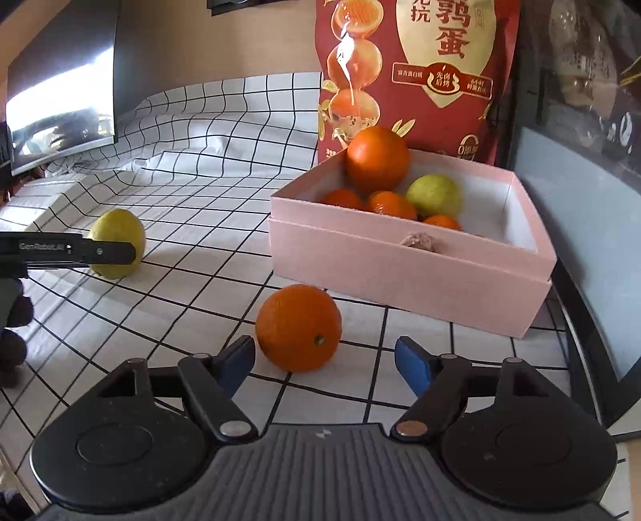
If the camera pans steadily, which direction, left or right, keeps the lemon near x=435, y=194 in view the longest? right
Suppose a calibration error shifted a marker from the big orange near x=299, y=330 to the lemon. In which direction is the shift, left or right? right
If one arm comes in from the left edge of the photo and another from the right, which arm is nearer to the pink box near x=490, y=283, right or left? right
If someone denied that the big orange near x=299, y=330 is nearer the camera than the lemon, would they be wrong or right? wrong
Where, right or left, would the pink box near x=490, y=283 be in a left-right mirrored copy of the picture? left
